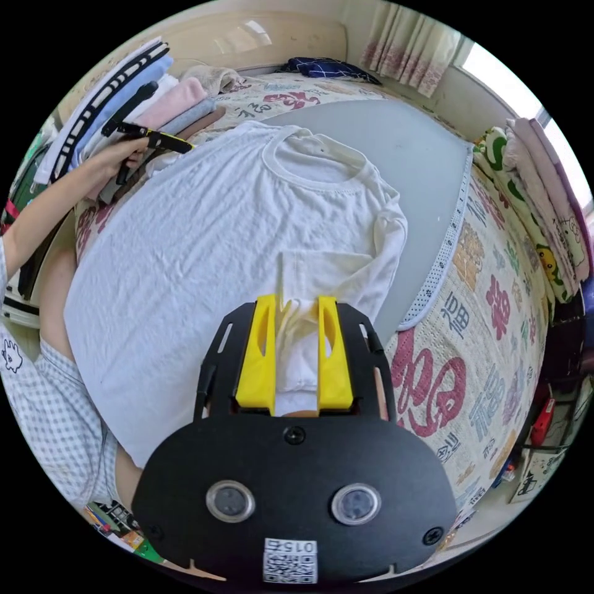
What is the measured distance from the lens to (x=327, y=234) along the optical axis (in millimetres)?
286

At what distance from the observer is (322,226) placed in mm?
288

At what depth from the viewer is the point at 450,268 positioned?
31.8 cm

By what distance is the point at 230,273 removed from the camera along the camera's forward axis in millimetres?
262

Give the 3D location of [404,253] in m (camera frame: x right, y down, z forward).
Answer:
(0.208, -0.091, 0.293)

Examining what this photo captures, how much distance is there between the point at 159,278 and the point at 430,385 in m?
0.56

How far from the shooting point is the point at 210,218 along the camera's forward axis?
0.28 metres

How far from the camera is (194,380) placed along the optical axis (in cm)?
22.8

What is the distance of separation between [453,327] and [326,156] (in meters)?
0.48

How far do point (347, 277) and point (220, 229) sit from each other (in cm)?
23.2

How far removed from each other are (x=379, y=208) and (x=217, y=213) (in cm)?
31.8

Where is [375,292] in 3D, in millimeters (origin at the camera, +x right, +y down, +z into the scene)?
(121, -14, 256)

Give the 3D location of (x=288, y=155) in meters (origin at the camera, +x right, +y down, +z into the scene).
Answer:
(-0.019, -0.333, 0.319)

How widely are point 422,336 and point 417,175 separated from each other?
1.470 feet

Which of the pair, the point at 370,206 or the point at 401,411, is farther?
the point at 370,206

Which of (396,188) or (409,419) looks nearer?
(409,419)

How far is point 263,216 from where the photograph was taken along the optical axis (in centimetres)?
28.4

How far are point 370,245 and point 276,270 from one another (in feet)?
0.57

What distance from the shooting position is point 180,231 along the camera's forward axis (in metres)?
0.27

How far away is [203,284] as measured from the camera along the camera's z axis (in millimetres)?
256

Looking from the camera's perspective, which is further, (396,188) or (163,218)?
(396,188)
